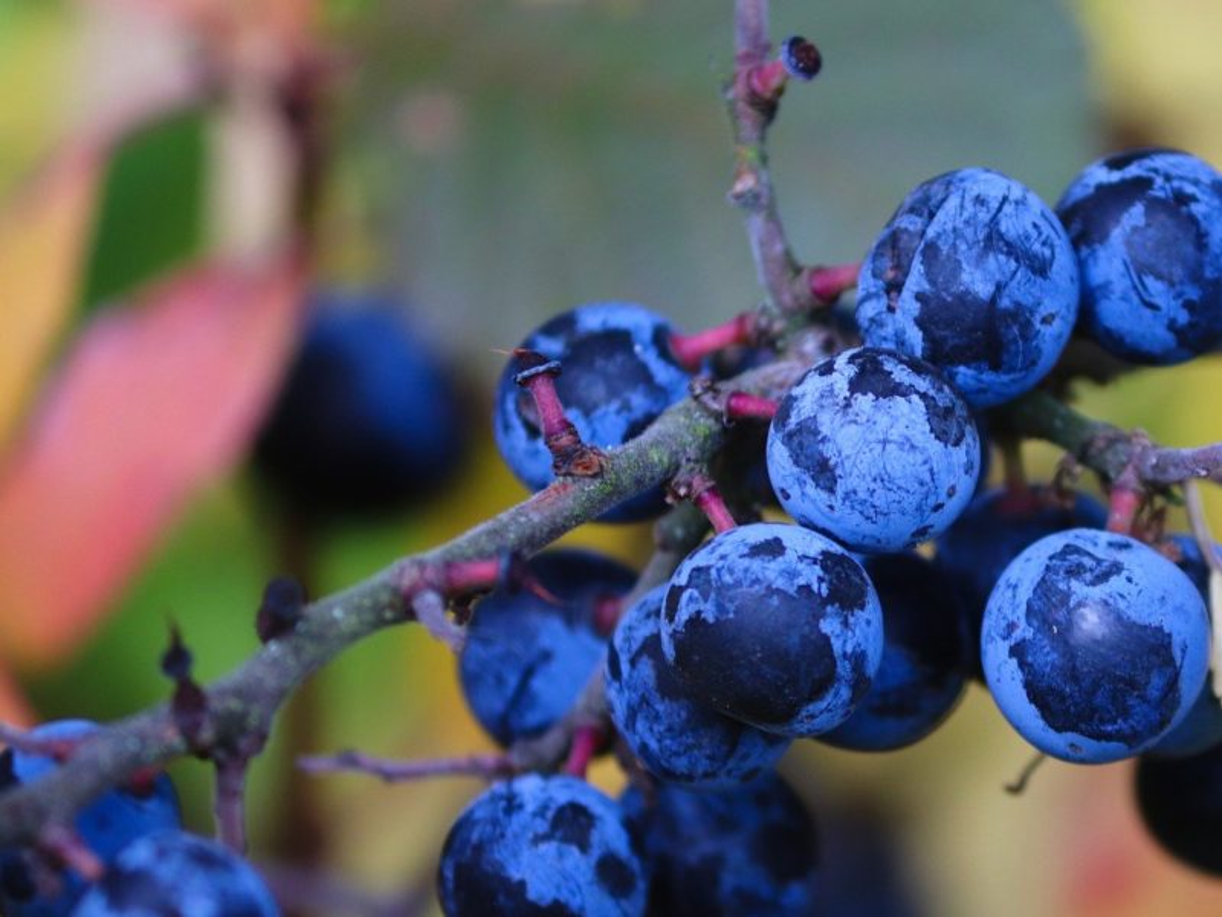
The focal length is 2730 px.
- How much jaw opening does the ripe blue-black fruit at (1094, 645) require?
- About 0.012 m
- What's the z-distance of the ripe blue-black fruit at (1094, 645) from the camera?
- About 0.140 m
